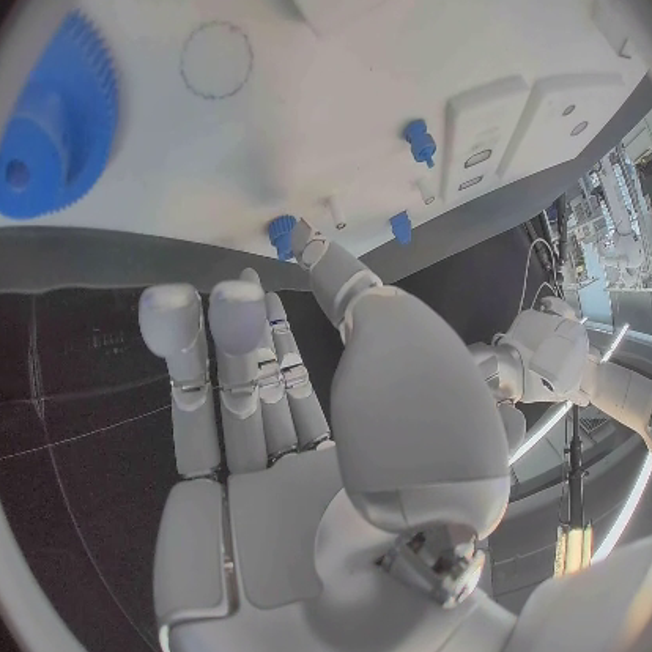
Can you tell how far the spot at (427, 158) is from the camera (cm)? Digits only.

9.4

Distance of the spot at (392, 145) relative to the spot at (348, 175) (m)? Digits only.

0.032

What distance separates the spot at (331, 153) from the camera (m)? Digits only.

0.100

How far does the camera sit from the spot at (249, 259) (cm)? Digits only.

18.0

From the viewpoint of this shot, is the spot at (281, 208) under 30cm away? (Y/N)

Y

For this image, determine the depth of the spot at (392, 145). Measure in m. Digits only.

0.105

